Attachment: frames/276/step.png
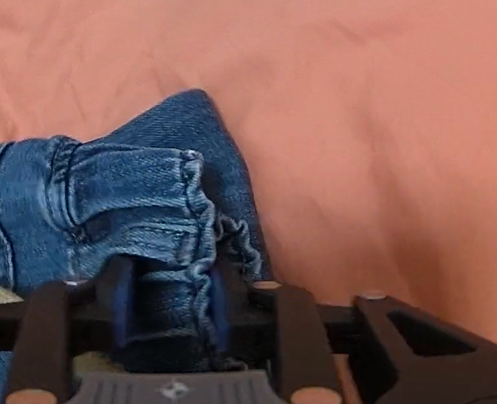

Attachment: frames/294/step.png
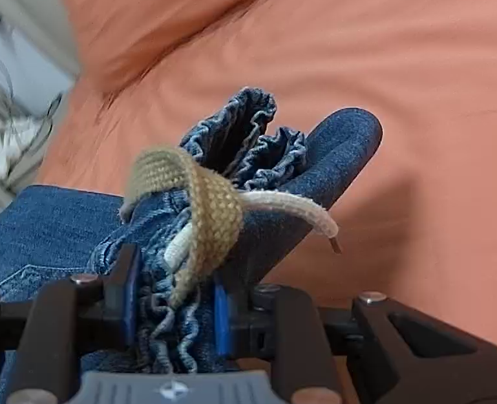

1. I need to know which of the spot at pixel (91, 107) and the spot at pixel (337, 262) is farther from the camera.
the spot at pixel (91, 107)
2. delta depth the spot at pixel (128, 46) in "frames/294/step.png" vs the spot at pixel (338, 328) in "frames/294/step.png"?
about 75.0 centimetres
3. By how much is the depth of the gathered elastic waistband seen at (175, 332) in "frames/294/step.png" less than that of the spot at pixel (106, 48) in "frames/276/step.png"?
12.6 centimetres
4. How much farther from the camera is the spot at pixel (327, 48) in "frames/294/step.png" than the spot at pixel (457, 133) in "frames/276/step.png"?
30.4 centimetres
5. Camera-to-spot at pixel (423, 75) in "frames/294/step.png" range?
about 35.8 centimetres
